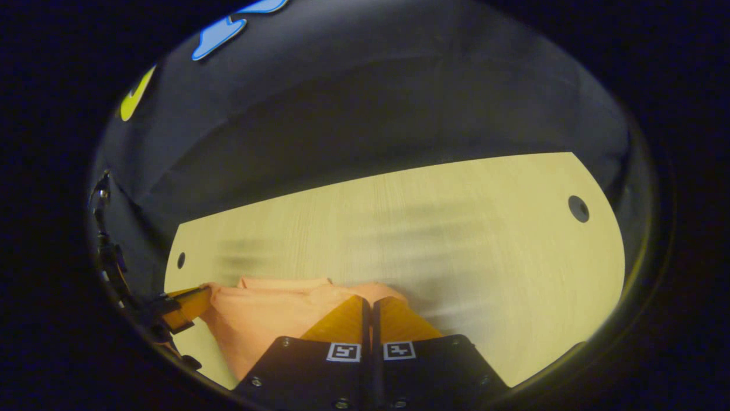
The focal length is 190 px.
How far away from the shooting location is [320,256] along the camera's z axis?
0.26 meters

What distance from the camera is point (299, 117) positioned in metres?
0.28

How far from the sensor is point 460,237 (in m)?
0.23

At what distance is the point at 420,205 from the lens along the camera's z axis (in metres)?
0.28

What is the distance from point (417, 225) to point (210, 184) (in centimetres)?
55.3

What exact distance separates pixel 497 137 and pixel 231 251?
63.1cm

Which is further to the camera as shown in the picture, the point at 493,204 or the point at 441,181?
the point at 441,181

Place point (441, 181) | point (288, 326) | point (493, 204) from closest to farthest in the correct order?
point (288, 326) → point (493, 204) → point (441, 181)

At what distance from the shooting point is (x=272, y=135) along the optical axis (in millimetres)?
309

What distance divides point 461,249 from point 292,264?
247 mm

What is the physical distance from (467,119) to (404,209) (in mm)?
235

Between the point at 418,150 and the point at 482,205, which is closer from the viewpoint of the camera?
the point at 482,205

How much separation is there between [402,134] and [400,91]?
9.6 cm

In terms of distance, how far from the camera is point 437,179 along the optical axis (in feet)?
1.02

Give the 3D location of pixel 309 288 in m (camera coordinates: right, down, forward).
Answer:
(-0.077, 0.129, 0.225)

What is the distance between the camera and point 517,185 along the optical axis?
25.7 centimetres

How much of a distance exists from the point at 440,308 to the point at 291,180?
0.40 m

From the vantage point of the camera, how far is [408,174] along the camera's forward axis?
33.3cm

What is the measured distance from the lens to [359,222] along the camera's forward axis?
0.946 feet

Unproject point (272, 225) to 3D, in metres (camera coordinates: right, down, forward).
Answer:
(-0.179, 0.042, 0.331)

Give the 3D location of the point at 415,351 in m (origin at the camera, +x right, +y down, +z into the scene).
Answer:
(0.022, 0.075, 0.058)

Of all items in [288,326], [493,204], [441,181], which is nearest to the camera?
[288,326]
